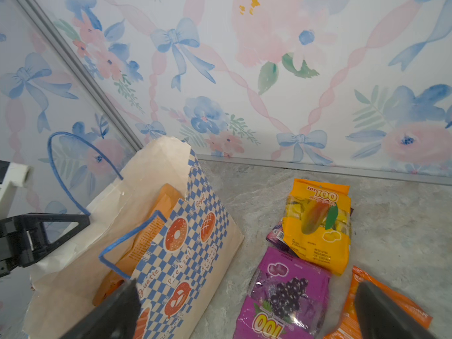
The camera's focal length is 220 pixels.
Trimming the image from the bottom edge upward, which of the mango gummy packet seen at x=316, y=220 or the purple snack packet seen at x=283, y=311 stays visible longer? the mango gummy packet
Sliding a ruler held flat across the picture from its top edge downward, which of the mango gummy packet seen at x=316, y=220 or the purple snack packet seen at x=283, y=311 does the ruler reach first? the mango gummy packet
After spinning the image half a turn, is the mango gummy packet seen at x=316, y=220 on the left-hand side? yes
